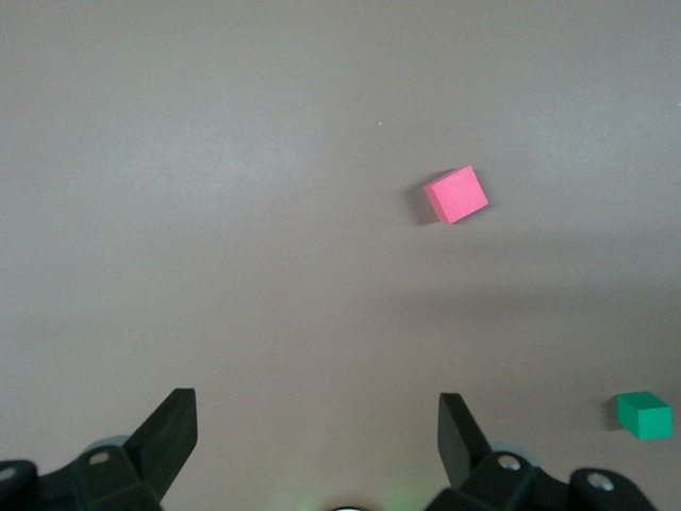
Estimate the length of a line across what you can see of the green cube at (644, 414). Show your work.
True span: about 7.2 cm
Opposite edges: (644, 392), (644, 439)
Apparent span = 439 - 392 = 47 px
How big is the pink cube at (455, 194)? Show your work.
True span: about 6.8 cm
Opposite edges: (433, 205), (479, 183)
Apparent span = sqrt((479 - 433)^2 + (205 - 183)^2) = 51 px
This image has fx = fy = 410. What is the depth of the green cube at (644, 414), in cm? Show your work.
Depth = focal length * true span / apparent span = 410 * 7.2 / 47 = 62.8 cm
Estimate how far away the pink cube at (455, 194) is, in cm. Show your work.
Depth = focal length * true span / apparent span = 410 * 6.8 / 51 = 54.7 cm
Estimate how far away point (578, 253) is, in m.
0.627
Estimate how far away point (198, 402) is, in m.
0.673
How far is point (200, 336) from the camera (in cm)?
65.4
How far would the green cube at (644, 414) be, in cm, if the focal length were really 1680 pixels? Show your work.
Depth = focal length * true span / apparent span = 1680 * 7.2 / 47 = 257.4 cm
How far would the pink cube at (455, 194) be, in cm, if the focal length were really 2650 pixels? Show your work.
Depth = focal length * true span / apparent span = 2650 * 6.8 / 51 = 353.3 cm
